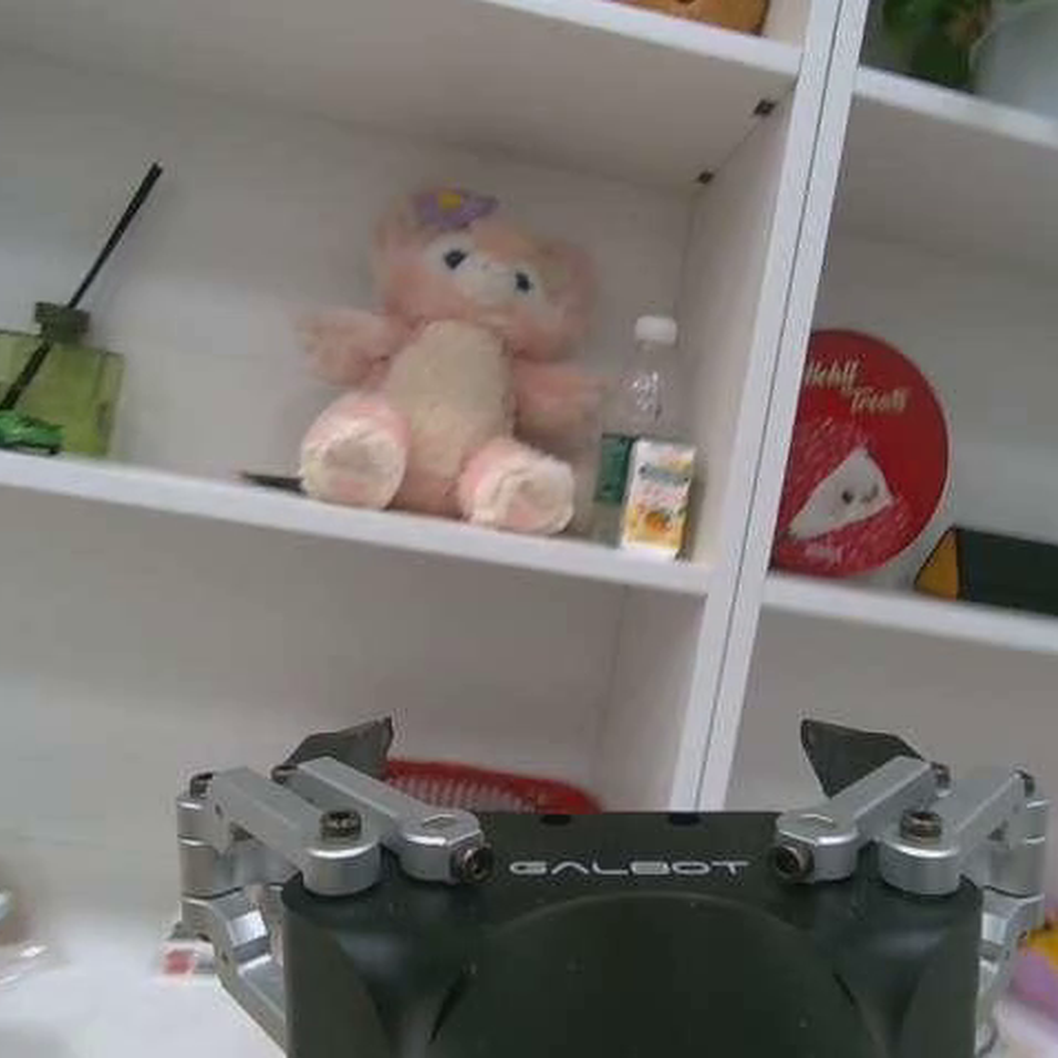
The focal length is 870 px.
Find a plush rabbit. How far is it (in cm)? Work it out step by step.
Location: (461, 408)
Endpoints: (303, 331), (590, 377)
Span in the image = sqrt((590 - 303)**2 + (377 - 331)**2) = 291 px
Actual span ~ 22.1 cm
Depth = focal length * actual span / span in the image = 870 * 22.1 / 291 = 66.1 cm
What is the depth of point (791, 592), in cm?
59.0
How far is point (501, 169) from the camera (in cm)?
76.4
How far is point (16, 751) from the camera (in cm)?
74.5
